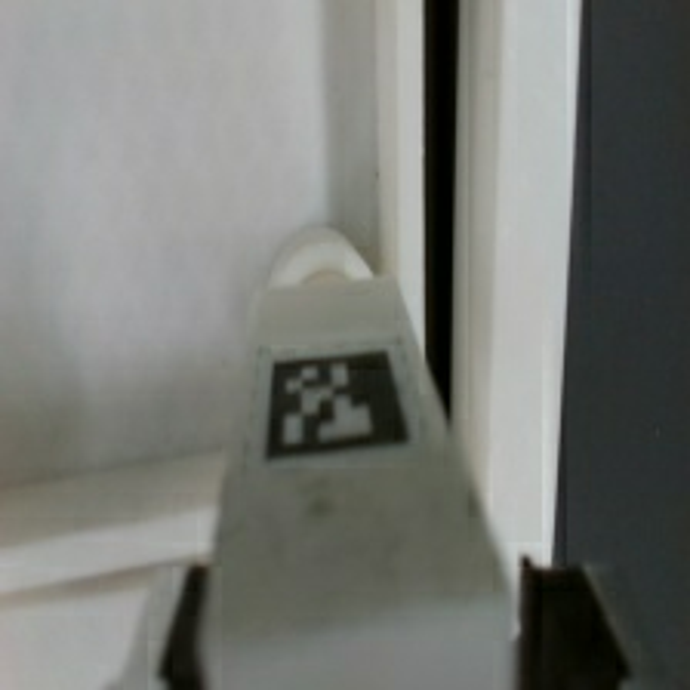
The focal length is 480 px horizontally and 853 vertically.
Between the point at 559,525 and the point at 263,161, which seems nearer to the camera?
the point at 263,161

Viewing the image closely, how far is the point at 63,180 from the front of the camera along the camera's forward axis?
0.440ft

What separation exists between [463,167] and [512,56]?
0.067 feet

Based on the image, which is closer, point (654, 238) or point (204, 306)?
point (204, 306)

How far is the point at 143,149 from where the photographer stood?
13.6cm

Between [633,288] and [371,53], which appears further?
[633,288]

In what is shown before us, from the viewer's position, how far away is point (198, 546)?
12.6 cm

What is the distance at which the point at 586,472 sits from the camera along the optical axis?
0.567 ft

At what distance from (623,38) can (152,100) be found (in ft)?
0.475

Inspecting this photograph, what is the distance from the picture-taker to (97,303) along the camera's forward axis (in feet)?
0.457

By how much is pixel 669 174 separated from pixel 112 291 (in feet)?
0.587

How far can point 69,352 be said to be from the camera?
139 mm

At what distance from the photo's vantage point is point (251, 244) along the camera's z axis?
5.66 inches

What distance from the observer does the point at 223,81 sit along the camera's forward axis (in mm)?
138

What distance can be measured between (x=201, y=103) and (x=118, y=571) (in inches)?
2.90

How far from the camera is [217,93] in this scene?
138 mm

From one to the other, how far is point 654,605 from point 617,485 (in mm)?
34

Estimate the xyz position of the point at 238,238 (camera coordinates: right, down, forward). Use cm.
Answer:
(-3.3, -1.7, 14.3)

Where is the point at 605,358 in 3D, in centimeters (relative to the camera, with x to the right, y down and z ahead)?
(8.8, 0.4, 16.9)

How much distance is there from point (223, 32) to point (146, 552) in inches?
3.20

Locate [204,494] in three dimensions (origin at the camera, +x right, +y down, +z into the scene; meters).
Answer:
(-0.040, 0.024, 0.133)
